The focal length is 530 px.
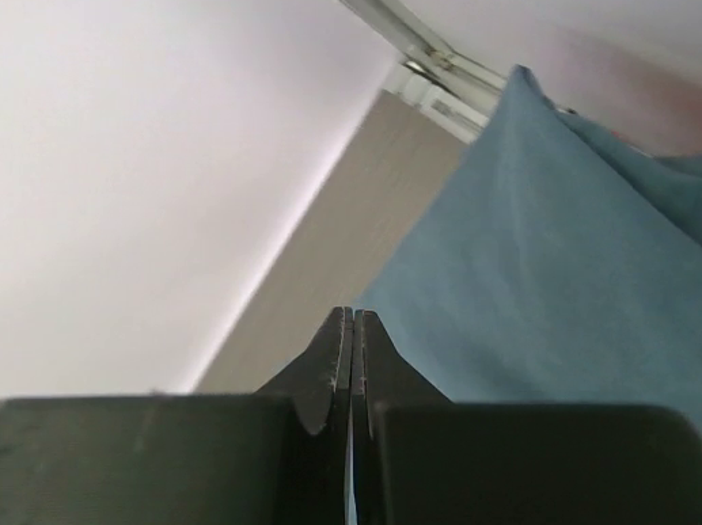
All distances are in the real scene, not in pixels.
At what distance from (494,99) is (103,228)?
36.5cm

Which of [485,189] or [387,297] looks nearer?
[485,189]

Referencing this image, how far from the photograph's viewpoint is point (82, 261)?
484 millimetres

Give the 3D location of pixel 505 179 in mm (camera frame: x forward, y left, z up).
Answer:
(243, -71, 38)

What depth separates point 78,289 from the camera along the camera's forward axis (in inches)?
19.61

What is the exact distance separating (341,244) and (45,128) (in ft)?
0.867

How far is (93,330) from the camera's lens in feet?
1.745

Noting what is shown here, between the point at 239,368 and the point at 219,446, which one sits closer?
the point at 219,446

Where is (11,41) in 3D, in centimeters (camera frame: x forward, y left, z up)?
(36.5, 23.2, 15.1)

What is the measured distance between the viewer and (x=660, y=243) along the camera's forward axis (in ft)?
0.619

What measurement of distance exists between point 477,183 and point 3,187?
0.367 m

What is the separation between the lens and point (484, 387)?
0.753 ft

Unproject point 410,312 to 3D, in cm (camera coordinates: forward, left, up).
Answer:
(26.8, -3.0, -2.5)

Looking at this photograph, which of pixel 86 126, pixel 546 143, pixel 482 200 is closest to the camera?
pixel 546 143

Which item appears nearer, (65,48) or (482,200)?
(482,200)

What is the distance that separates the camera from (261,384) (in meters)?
0.556

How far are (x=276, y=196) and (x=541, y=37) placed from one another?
0.314m

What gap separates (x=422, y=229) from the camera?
27.7 centimetres

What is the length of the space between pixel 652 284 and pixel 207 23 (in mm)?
379

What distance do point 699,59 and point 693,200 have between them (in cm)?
6.4

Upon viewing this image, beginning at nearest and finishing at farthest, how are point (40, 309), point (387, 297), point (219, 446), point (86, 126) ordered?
point (219, 446)
point (387, 297)
point (86, 126)
point (40, 309)

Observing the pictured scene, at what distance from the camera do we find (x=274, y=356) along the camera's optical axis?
55.1 cm

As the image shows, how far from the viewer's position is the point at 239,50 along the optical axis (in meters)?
0.448
